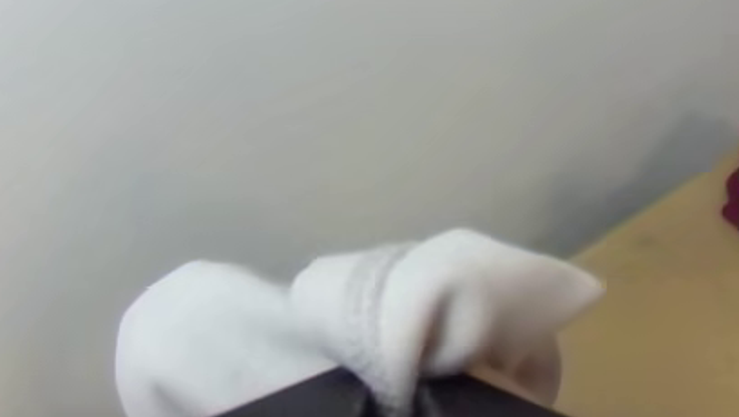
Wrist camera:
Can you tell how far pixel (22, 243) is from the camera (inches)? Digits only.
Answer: 21.6
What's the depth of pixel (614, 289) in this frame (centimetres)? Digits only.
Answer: 64.9
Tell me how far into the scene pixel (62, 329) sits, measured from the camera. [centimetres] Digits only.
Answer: 60.9
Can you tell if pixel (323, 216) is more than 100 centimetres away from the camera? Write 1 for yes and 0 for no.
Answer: 0
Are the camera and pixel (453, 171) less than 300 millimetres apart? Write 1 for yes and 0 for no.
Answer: 0
